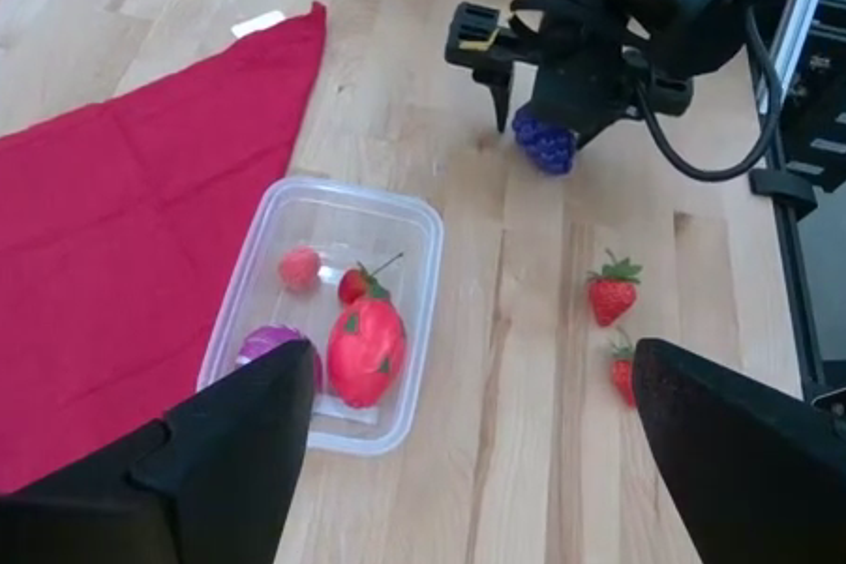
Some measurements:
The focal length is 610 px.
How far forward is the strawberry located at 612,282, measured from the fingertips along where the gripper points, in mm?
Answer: About 307 millimetres.
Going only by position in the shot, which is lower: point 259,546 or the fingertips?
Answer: In the shot, point 259,546 appears lower than the fingertips.
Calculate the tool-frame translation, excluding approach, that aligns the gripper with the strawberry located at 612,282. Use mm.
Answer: The in-plane displacement from the gripper axis to the strawberry located at 612,282 amounts to 124 millimetres to the right and 103 millimetres down.
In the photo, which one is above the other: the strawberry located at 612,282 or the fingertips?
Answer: The strawberry located at 612,282 appears above the fingertips in the photo.
